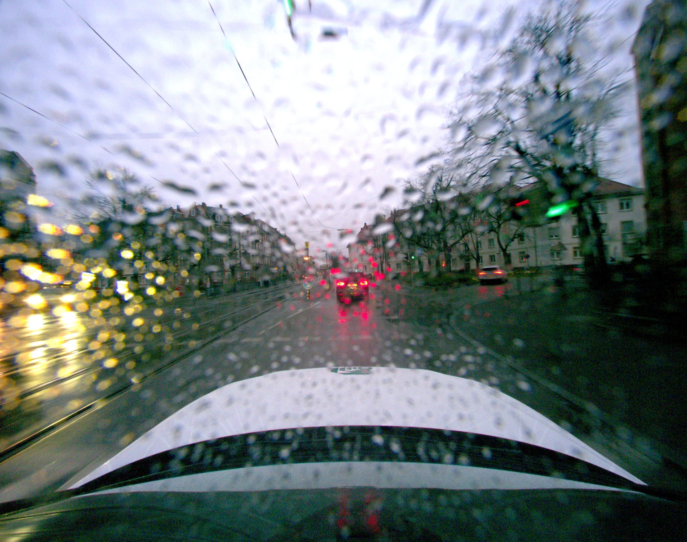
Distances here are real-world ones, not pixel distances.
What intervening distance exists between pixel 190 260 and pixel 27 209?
121ft

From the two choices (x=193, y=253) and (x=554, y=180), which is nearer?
(x=554, y=180)

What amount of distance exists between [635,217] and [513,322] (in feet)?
147

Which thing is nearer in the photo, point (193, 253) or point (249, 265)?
point (193, 253)

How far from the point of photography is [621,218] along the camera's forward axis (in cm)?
3487

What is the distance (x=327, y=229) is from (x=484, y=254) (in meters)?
42.8

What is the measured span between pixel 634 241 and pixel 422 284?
661 inches

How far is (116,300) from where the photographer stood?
22002 millimetres

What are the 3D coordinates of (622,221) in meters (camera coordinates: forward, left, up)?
(34.86, -37.13, 6.46)

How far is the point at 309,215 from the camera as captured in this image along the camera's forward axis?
16936mm

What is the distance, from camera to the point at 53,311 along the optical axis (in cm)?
1871

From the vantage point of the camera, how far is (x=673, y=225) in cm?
742

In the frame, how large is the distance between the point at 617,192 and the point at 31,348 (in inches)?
2111

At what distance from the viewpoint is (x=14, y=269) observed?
1220 inches

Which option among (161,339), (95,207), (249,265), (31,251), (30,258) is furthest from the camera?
(249,265)

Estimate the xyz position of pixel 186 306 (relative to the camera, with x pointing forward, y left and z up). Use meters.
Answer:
(15.80, 9.95, -2.25)

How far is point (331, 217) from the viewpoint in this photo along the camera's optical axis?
16998mm

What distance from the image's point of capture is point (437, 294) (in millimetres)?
15427

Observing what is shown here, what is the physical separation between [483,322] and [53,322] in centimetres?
2769

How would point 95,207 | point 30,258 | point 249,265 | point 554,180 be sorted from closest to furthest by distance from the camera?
point 554,180, point 95,207, point 30,258, point 249,265

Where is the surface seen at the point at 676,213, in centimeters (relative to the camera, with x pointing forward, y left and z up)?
(862, -1102, 186)

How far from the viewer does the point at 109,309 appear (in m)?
20.7

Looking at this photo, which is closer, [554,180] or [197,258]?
[554,180]
